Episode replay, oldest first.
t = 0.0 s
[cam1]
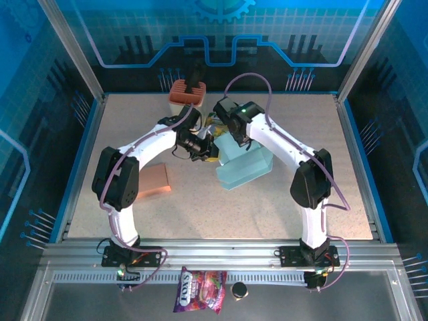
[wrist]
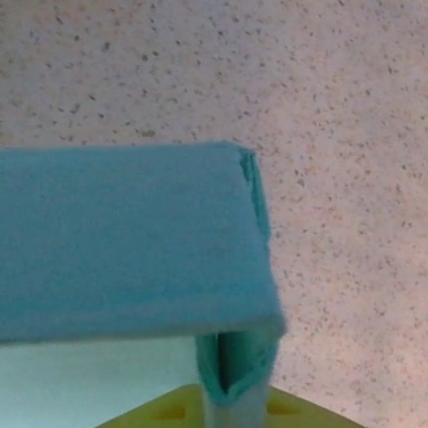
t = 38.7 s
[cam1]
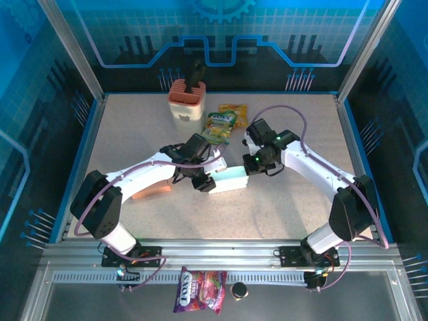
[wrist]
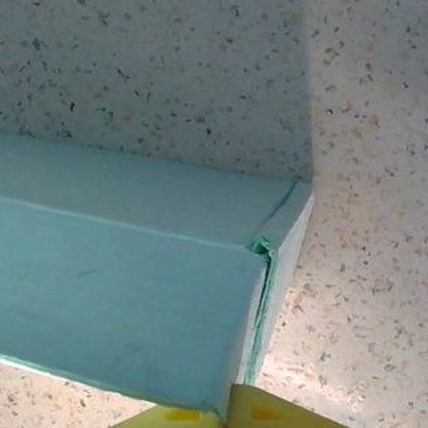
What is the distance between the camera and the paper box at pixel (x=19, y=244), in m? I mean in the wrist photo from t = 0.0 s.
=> 0.05
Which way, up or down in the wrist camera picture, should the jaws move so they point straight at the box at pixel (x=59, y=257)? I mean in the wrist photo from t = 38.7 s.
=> up
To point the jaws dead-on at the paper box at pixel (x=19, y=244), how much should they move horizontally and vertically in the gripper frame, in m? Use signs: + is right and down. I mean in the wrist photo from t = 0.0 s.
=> -0.02, -0.05
